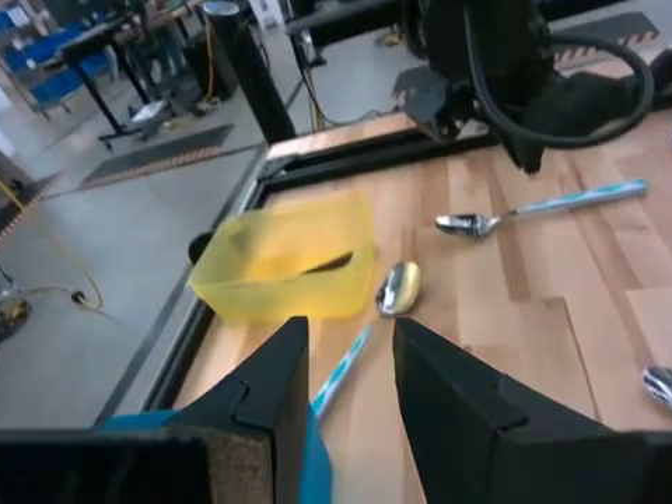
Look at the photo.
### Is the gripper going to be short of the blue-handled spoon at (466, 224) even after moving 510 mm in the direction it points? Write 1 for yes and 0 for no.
0

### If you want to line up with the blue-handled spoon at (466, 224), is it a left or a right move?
right

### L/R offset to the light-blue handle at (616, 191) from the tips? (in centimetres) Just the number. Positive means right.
28.9

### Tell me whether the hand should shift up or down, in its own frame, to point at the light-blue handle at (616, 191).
down

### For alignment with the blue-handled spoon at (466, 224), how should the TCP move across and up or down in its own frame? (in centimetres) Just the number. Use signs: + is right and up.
15.0, -7.4

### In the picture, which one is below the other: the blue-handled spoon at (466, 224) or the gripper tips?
the gripper tips

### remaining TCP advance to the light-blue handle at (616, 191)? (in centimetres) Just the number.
34.1

